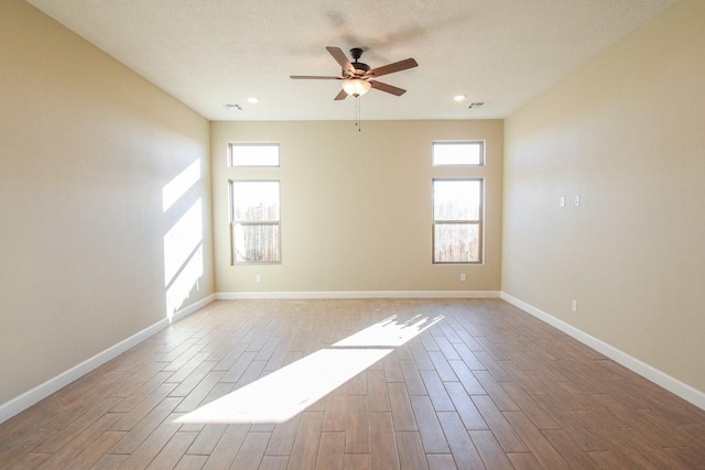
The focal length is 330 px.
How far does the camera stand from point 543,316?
4.28 m

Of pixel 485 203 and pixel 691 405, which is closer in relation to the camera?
pixel 691 405

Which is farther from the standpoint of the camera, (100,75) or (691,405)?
(100,75)

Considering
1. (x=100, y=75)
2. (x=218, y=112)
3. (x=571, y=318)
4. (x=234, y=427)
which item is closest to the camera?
(x=234, y=427)

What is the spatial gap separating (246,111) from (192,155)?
3.39ft

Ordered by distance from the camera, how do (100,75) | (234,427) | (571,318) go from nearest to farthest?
(234,427) → (100,75) → (571,318)

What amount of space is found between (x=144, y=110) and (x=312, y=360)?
3.36 metres

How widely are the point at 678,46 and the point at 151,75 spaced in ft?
16.1

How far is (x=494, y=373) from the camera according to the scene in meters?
2.85

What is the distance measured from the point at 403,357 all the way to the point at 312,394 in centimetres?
105

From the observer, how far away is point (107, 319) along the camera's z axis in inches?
125

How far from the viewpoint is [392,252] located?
18.3 ft

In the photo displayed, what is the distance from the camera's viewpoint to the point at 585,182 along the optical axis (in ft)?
11.6

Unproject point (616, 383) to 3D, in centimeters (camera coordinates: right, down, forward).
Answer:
(213, 120, 267)

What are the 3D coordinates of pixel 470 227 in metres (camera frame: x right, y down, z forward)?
(2.02, -0.13, 5.62)

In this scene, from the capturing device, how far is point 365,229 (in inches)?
219

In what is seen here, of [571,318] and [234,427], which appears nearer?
[234,427]

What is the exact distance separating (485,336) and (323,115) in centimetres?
389

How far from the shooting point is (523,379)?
2.74m

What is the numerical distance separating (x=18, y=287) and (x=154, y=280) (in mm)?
1575

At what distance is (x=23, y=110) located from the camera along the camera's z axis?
7.86 feet

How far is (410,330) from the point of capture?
13.0ft

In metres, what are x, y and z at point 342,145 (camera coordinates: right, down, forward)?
(-0.17, -1.49, 5.51)
